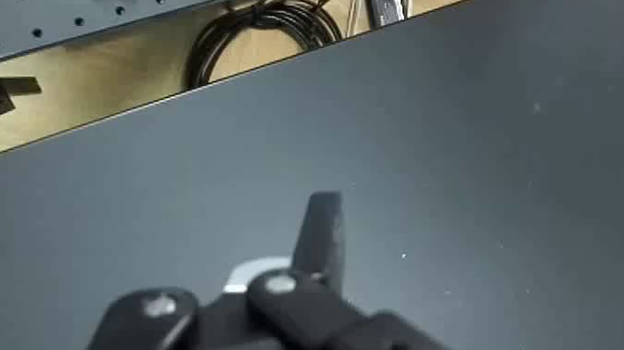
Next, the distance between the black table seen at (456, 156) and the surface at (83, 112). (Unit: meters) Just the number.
0.868
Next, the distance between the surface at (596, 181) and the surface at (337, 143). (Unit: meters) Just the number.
0.270
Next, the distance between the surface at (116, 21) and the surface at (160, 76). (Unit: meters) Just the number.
0.781
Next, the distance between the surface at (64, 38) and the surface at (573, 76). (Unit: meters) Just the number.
0.451
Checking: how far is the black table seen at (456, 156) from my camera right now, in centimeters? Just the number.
63.5
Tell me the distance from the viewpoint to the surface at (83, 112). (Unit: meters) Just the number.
1.302
